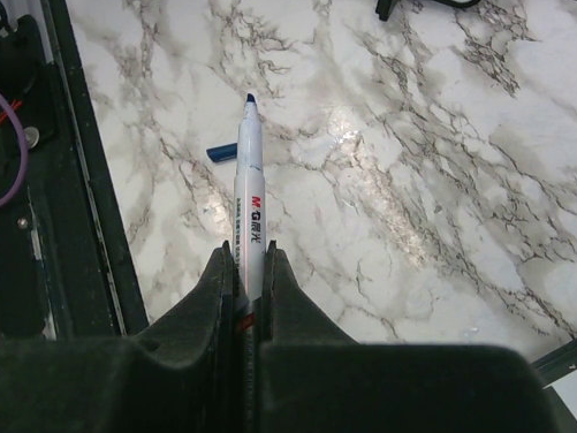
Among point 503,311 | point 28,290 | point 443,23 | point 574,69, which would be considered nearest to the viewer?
point 503,311

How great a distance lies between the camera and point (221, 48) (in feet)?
1.567

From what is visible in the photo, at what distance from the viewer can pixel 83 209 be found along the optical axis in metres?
0.470

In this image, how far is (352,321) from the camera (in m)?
0.370

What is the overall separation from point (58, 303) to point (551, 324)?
1.424 ft

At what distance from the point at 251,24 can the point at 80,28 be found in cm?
23.3

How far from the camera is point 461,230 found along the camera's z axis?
36.7cm

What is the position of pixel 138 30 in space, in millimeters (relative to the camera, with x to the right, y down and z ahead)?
(-176, -219, 517)

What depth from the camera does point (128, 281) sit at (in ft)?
1.442

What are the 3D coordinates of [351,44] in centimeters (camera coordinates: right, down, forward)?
(6.2, -16.9, 43.8)

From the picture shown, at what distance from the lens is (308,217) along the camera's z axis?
0.403 m

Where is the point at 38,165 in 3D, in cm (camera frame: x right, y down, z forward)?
(-28.4, -5.8, 49.9)

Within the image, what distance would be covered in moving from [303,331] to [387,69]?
1.266ft

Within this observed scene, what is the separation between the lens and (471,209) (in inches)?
14.55

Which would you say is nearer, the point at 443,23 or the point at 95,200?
the point at 443,23

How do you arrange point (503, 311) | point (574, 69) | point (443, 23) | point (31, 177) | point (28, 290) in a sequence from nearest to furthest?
point (503, 311) → point (574, 69) → point (443, 23) → point (28, 290) → point (31, 177)

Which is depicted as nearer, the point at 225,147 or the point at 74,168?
the point at 225,147

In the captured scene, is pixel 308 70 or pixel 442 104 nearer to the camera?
pixel 442 104

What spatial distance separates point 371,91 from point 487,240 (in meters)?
0.168

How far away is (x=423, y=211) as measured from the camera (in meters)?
0.379

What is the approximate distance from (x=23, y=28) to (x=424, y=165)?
0.528 metres

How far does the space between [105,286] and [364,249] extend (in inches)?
9.98

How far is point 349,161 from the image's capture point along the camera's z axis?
407 mm
